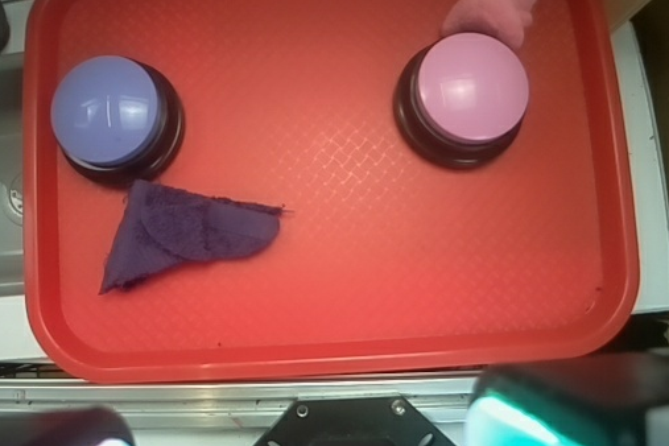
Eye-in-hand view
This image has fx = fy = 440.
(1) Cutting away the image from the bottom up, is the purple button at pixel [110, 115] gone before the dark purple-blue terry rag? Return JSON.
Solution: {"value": "no"}
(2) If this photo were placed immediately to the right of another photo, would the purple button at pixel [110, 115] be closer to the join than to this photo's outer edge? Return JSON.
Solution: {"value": "yes"}
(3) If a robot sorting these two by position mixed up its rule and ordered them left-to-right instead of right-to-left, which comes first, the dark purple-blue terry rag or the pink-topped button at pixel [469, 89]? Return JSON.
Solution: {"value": "the dark purple-blue terry rag"}
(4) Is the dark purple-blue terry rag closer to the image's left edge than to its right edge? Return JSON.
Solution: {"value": "yes"}
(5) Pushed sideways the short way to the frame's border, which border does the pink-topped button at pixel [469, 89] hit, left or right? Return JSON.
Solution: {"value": "right"}
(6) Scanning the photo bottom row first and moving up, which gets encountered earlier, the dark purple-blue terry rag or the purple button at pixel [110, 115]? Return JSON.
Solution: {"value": "the dark purple-blue terry rag"}
